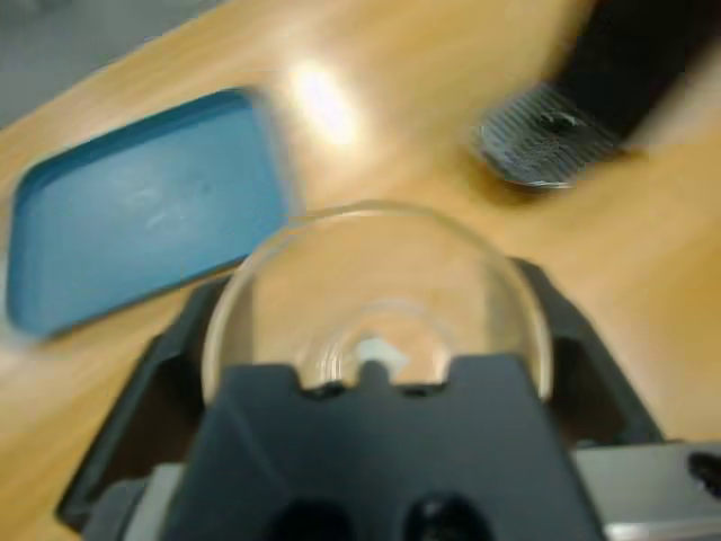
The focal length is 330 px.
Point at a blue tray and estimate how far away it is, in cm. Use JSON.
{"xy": [141, 203], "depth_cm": 27.6}
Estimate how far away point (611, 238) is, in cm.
22.7
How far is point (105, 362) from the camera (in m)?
0.235
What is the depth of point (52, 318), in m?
0.248
